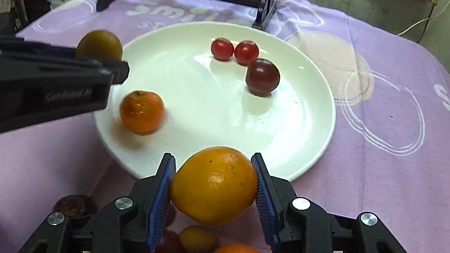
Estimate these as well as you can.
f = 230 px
In the image, which direction should the dark plum located at x=262, y=77 be nudged to increase its distance from the small orange located at x=141, y=111, right or left?
(1) right (2) left
1
Suppose a laser rangefinder on the camera measures both. Which reflection returns sooner, the yellow-orange fruit located at x=214, y=185 or the small green fruit located at x=197, y=239?
(1) the yellow-orange fruit (2) the small green fruit
1
If both were identical tools, which would look larger to this wrist camera, the yellow-orange fruit located at x=214, y=185 or the small green fruit located at x=197, y=239?
(1) the small green fruit (2) the yellow-orange fruit
2
Would moving the gripper leftward in the image take it from the small orange located at x=141, y=111 toward the dark plum located at x=262, y=77?
(1) yes (2) no
2
